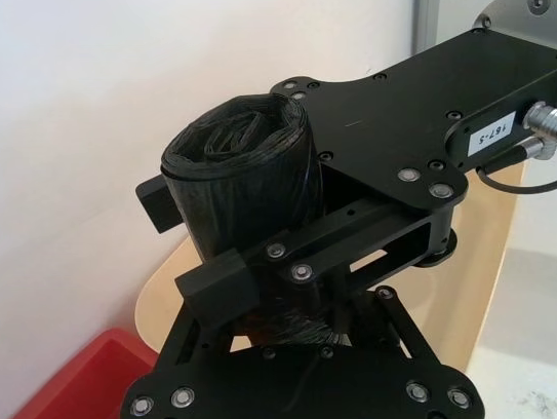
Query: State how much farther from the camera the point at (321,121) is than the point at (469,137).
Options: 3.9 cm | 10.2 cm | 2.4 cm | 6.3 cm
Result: 2.4 cm
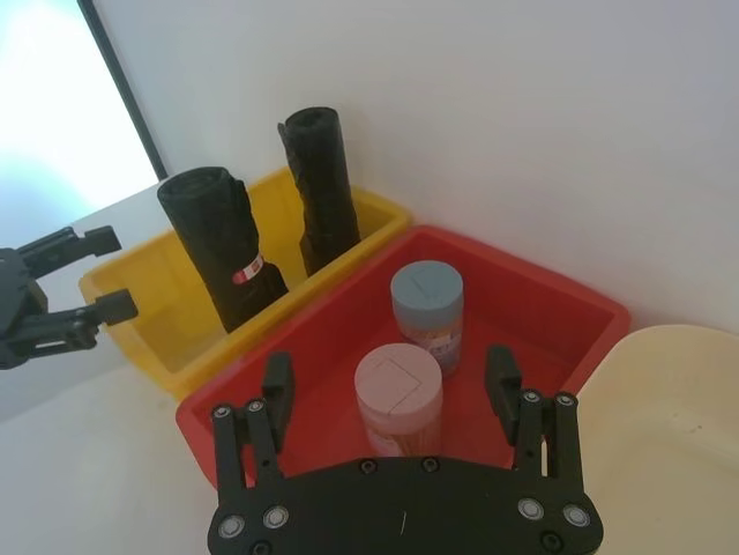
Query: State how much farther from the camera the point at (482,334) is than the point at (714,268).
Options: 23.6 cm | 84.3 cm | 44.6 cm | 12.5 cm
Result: 12.5 cm
